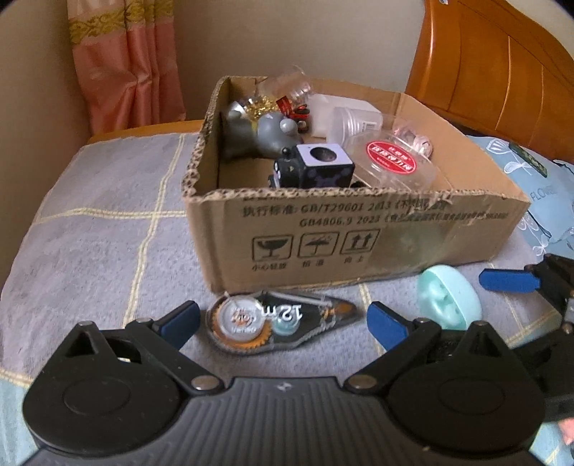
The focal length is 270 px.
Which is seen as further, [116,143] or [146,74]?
[146,74]

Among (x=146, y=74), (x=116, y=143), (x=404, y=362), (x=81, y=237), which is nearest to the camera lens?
(x=404, y=362)

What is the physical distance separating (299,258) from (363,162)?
0.091 metres

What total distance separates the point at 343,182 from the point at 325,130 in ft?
0.468

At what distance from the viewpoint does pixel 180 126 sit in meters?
0.316

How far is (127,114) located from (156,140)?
0.983 feet

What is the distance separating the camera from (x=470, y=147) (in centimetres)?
21.2

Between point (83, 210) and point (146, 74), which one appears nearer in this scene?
point (83, 210)

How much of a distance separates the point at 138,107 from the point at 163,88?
4.19 inches

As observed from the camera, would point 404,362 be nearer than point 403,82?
Yes

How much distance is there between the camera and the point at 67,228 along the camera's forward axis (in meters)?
0.176

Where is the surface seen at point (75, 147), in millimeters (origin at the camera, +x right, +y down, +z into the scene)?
(-493, -221, 460)

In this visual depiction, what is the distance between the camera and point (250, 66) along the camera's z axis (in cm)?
69.8

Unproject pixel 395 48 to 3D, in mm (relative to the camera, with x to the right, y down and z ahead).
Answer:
(367, -634, 658)

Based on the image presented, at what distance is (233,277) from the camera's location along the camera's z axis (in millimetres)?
148

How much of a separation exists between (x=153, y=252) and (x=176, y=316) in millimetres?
85

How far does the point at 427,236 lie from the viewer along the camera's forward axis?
0.150 meters

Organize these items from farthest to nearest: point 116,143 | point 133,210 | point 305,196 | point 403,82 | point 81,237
1. point 403,82
2. point 116,143
3. point 133,210
4. point 81,237
5. point 305,196

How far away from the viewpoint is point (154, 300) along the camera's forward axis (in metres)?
0.153

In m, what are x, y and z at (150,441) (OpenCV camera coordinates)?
(-0.027, 0.040, 0.037)

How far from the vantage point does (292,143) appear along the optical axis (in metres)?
0.218

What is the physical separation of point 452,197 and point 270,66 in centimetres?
78.6

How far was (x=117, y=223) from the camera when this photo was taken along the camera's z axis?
189 mm
